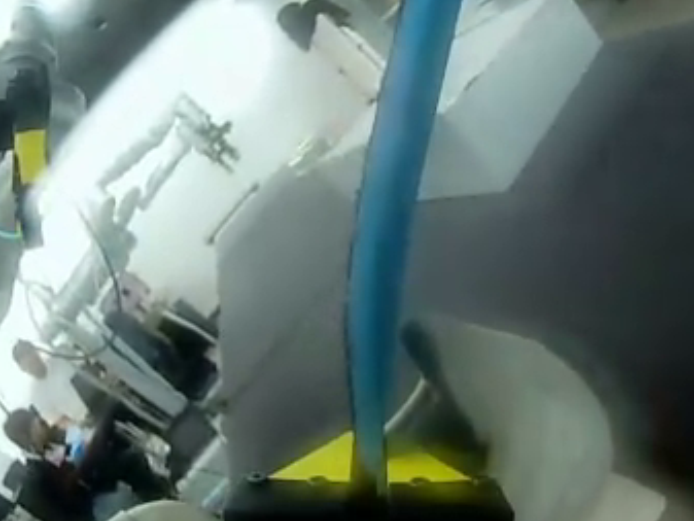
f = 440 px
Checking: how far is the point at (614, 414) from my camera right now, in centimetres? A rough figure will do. approx. 17 cm
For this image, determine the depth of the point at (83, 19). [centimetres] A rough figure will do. approx. 343 cm
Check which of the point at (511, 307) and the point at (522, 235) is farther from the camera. the point at (522, 235)
